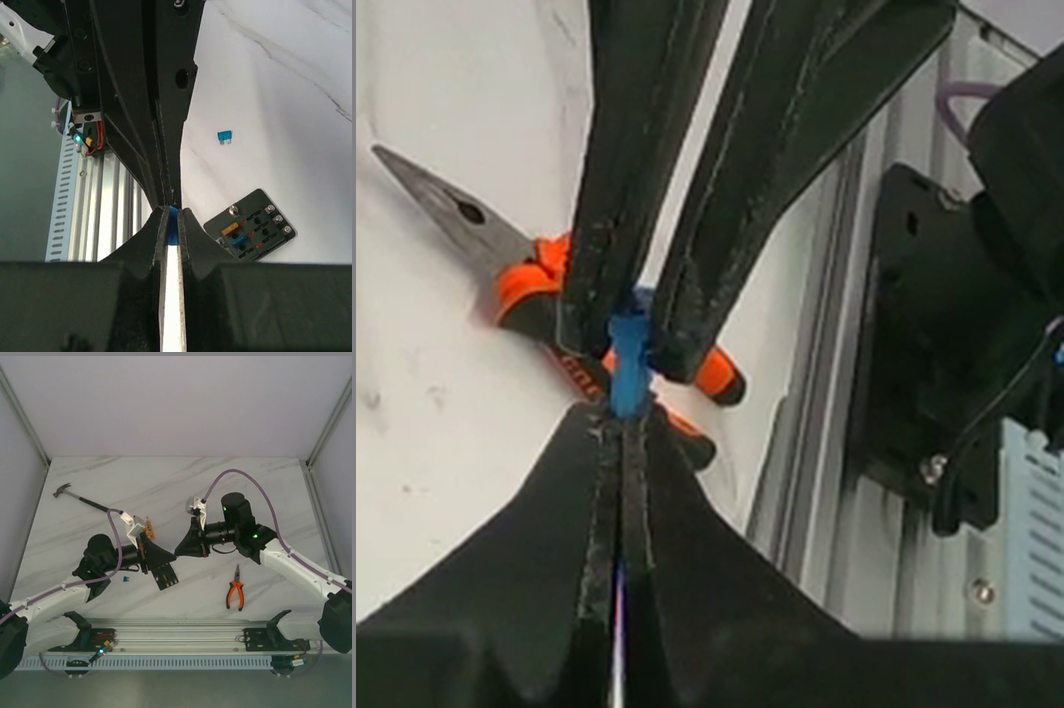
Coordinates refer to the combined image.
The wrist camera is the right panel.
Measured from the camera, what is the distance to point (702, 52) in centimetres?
13.6

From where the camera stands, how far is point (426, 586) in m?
0.091

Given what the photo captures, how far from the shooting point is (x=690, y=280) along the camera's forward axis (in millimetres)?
145

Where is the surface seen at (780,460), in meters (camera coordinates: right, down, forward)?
(0.025, 0.039, 0.440)

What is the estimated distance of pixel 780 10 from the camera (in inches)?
5.20

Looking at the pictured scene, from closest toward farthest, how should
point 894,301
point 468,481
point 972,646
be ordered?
point 972,646
point 468,481
point 894,301

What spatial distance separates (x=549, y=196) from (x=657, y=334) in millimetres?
310

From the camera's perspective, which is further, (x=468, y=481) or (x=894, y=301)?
(x=894, y=301)

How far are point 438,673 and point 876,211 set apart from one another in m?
0.527

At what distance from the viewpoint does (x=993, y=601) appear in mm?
455

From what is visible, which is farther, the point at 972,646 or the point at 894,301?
the point at 894,301

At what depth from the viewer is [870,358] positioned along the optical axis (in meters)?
0.485

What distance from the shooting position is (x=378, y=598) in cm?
32.5

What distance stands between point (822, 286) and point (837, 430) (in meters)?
0.074

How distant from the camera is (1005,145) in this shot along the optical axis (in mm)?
454

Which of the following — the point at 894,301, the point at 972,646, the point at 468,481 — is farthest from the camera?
the point at 894,301

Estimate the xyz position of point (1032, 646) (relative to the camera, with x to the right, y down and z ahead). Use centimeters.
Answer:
(0.9, 0.8, 3.5)

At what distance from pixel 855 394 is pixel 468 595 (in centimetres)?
39.5

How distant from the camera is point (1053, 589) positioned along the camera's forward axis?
0.477 metres

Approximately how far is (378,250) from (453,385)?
0.055 meters

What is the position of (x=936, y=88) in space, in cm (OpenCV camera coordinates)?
(12.5, -14.8, 65.7)

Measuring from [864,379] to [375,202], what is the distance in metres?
0.204
